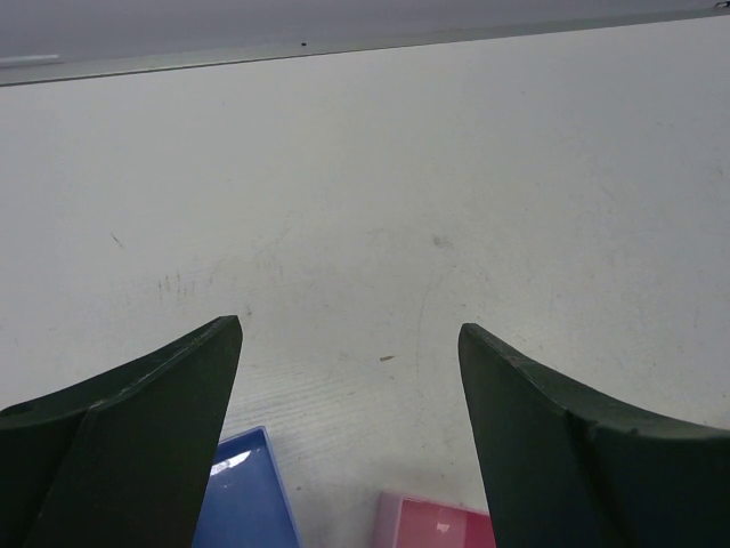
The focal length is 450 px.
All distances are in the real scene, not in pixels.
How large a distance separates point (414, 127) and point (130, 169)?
29.2 cm

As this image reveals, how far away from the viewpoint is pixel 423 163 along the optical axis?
474mm

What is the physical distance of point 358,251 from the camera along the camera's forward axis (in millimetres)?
423

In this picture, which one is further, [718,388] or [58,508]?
[718,388]

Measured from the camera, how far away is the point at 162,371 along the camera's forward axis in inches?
3.78

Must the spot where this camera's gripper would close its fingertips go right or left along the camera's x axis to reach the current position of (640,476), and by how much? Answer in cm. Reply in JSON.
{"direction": "right", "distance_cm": 3.7}

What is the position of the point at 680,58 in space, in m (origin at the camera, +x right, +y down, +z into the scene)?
(0.439, -0.304, 0.612)

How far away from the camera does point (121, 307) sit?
369mm

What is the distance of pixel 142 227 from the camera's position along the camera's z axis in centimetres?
39.9

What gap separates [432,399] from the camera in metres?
0.379

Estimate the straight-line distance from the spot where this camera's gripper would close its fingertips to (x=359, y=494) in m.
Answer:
0.243

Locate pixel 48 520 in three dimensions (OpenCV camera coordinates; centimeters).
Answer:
(-4.6, 3.5, 6.5)

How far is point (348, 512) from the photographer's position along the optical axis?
0.337 metres

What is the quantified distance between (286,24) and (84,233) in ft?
1.067

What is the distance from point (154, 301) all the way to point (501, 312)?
12.15 inches

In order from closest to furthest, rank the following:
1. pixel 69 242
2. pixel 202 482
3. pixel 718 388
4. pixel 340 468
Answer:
pixel 202 482
pixel 340 468
pixel 69 242
pixel 718 388

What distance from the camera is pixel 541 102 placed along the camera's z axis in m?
0.538

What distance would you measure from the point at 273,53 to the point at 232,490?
0.459m

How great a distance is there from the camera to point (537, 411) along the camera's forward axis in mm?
81

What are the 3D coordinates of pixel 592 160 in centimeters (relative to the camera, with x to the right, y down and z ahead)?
(26.6, -13.7, 51.4)

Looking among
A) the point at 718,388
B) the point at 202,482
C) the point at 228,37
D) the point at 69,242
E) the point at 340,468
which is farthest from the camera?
the point at 228,37

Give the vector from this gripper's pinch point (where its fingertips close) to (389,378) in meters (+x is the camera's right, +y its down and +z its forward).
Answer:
(0.028, 0.067, 0.232)

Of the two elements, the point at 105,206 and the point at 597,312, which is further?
the point at 597,312

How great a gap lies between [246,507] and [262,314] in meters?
0.149

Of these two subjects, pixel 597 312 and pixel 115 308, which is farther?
pixel 597 312

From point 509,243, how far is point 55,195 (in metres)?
0.429

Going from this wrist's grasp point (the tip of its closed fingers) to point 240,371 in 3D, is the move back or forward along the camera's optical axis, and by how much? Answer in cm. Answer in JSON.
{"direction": "forward", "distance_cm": 21.5}
